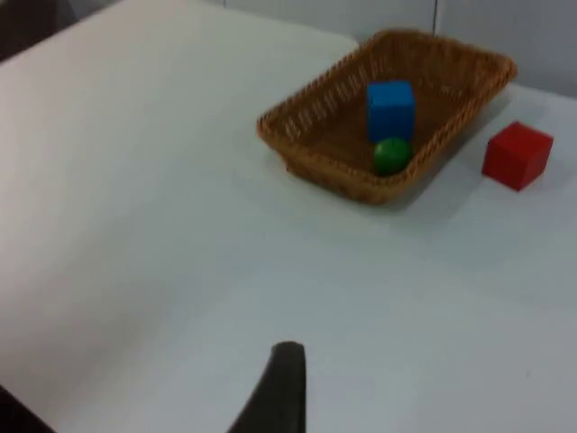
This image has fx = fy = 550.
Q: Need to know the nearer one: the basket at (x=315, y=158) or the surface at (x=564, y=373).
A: The surface at (x=564, y=373) is nearer.
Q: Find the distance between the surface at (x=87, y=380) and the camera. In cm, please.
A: About 47.3 cm from the camera.
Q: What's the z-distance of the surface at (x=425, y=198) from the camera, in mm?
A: Approximately 595 mm.
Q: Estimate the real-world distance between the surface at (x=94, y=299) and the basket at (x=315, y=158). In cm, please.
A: About 26.0 cm.
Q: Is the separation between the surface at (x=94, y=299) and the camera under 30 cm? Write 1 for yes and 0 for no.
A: 0
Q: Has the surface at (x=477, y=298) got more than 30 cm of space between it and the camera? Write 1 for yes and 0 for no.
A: 1
